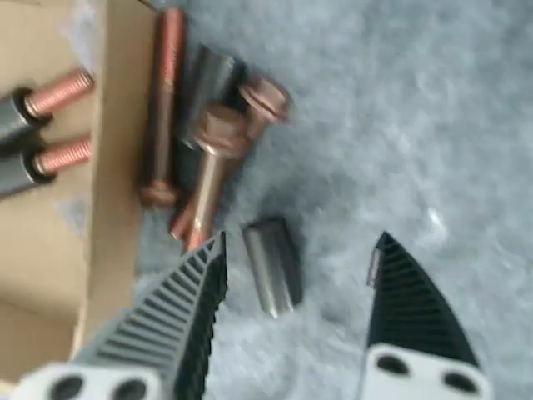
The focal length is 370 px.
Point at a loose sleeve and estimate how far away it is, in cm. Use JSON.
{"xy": [273, 267], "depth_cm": 15.0}
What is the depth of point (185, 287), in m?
0.098
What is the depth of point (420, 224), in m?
0.140
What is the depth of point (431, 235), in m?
0.140
